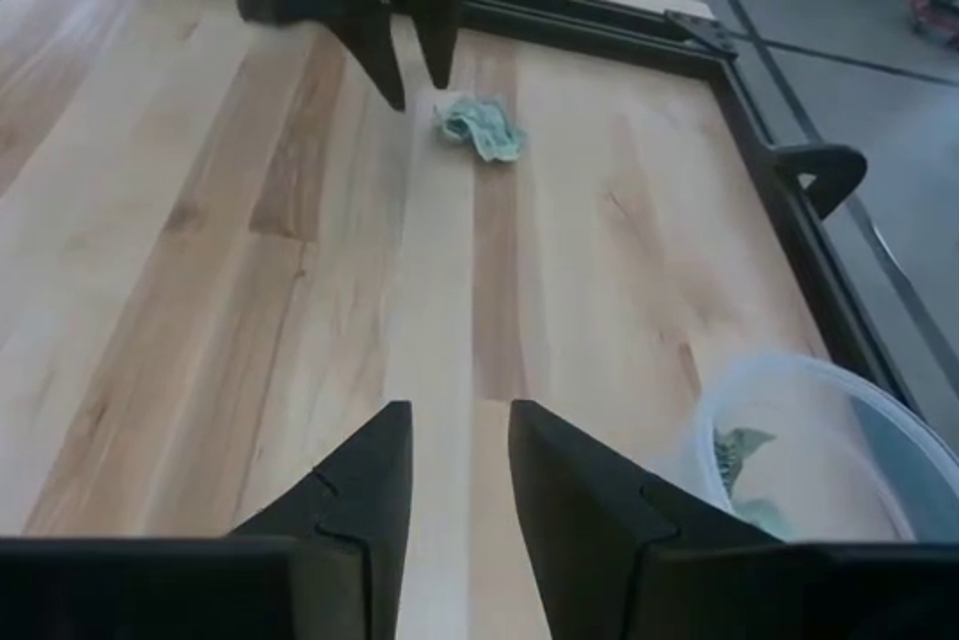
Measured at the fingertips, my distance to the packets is thirty-four centimetres.
